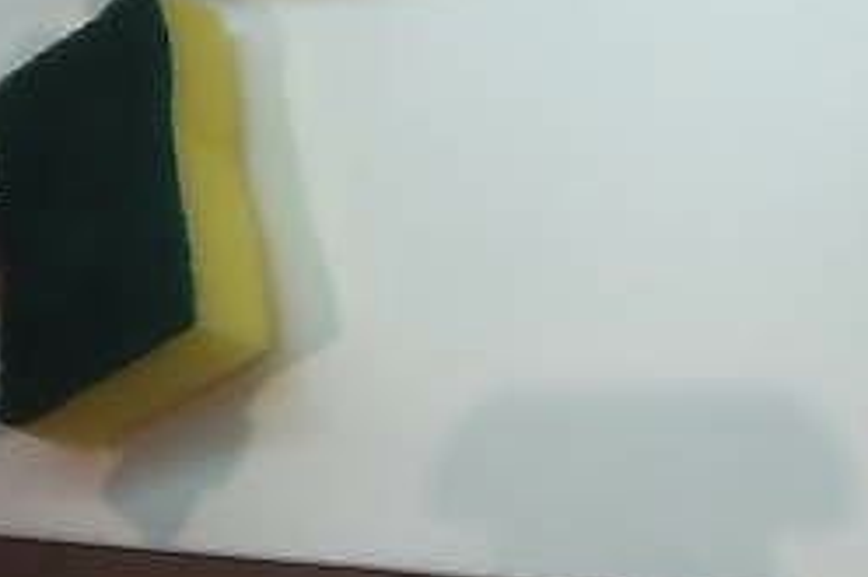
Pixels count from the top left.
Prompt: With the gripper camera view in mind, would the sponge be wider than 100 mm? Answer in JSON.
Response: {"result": false}

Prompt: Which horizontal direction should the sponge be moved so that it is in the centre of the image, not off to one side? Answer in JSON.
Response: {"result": "right"}

